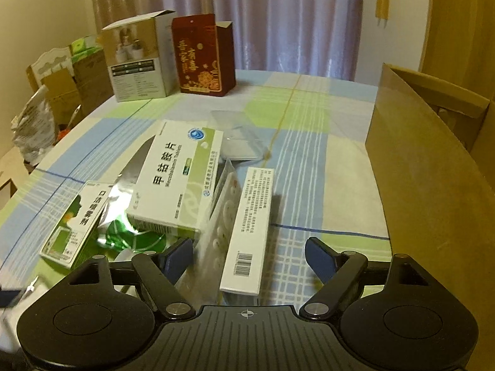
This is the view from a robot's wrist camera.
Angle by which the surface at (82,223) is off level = 3 degrees
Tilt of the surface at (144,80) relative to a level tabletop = 90 degrees
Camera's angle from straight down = 45 degrees
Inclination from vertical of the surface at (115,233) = 59 degrees
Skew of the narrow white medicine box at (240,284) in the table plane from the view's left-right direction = 81 degrees
